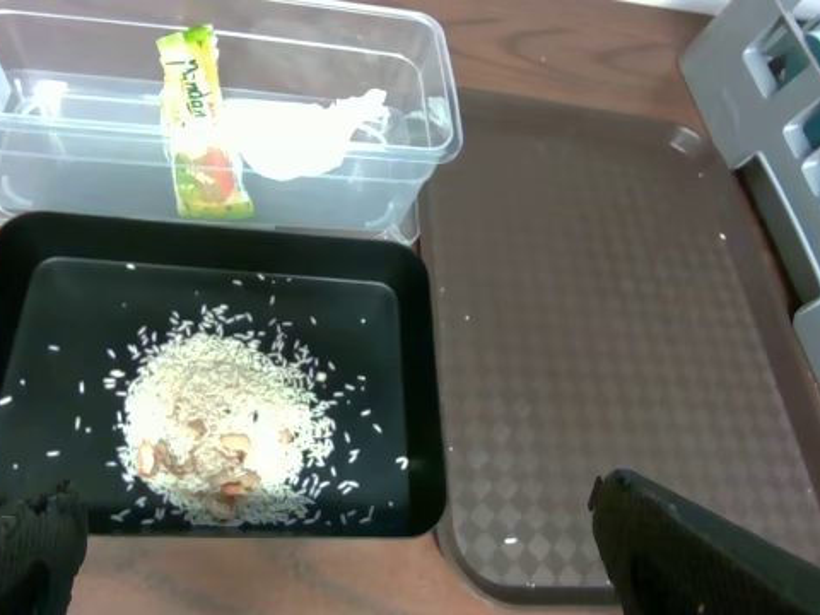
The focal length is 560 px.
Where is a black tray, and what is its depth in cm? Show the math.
Position in the image: (87, 279)
Edge pixels: (180, 533), (187, 226)
Size in the image = √((187 - 180)² + (533 - 226)²) = 307 px
Physical size ≈ 18.8 cm
Distance from the camera = focal length × physical size / size in the image = 560 × 18.8 / 307 = 34.3 cm
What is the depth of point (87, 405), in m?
0.331
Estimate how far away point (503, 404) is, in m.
0.378
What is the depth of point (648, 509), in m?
0.080
